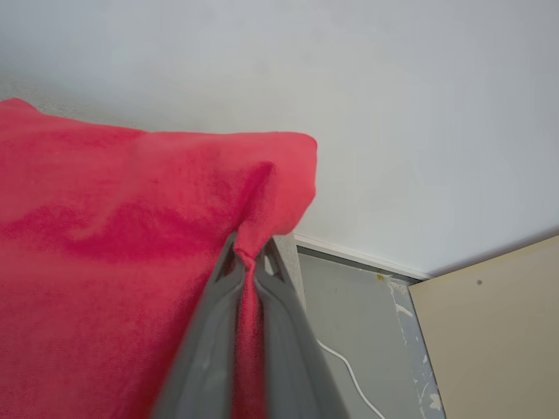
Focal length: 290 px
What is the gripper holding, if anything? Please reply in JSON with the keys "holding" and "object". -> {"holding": true, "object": "red fabric"}
Compute the depth of the spot at x=247, y=29 in camera coordinates. -> Approximately 0.298 meters.
The spot at x=179, y=45 vs the beige panel @ x=538, y=319: is the first one farther from the camera? Answer yes or no. -> no
The spot at x=37, y=14 and the spot at x=541, y=361: which of them is farther from the lens? -> That's the spot at x=541, y=361.
Depth estimate for the spot at x=456, y=141, please. -> Maybe 0.439 meters.
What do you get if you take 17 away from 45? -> Taking 17 away from 45 leaves 28.
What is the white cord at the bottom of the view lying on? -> The white cord is lying on the grey floor.
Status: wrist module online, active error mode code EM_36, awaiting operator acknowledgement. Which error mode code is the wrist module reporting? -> It's reporting EM_36.
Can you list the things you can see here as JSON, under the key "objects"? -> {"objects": ["red fabric", "gripper fingers", "white wall", "grey floor", "white cord", "beige panel"]}
